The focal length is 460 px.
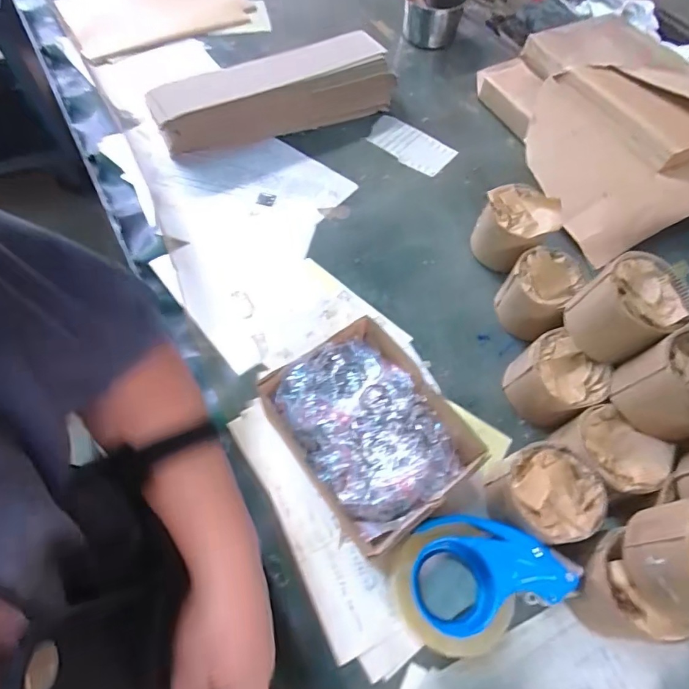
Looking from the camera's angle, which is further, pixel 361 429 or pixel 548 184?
pixel 548 184

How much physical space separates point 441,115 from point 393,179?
208mm

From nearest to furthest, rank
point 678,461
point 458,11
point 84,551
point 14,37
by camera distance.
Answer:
point 84,551, point 678,461, point 458,11, point 14,37

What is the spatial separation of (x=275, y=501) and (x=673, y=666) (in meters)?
0.415

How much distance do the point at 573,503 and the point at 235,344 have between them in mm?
412

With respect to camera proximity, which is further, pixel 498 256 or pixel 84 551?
pixel 498 256

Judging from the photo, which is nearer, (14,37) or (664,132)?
(664,132)

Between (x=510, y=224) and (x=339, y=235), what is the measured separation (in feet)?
0.769

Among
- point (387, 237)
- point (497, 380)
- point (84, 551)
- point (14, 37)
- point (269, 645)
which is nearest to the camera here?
point (84, 551)

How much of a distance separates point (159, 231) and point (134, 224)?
0.050 meters

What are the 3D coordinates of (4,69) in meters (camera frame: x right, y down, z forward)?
(-0.977, -0.790, 1.276)

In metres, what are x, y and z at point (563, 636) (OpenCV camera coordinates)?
(0.215, 0.286, 0.466)

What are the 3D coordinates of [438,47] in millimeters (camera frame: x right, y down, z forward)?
(192, -610, 923)

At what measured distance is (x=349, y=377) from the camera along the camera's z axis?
0.492m

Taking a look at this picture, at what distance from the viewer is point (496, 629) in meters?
0.415

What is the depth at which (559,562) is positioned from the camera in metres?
0.435

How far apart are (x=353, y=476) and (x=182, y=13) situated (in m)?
1.117

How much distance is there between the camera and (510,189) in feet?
2.038

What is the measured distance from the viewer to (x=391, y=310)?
62.8 cm

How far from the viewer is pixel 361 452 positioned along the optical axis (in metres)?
0.462

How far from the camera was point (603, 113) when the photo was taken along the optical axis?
2.424 feet

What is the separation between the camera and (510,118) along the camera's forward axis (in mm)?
776

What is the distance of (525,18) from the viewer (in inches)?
37.84
